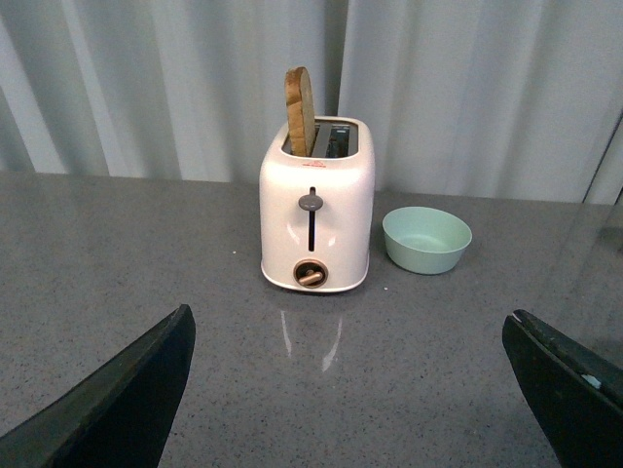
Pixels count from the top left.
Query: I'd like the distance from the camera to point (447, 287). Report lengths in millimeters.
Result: 498 millimeters
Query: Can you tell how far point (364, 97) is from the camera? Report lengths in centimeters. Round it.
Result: 64 centimeters
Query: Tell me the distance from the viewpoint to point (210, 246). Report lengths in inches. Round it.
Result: 22 inches
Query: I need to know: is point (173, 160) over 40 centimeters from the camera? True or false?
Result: True
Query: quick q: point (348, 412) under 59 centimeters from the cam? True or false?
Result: True
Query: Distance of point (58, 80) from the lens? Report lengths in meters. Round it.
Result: 0.68 meters
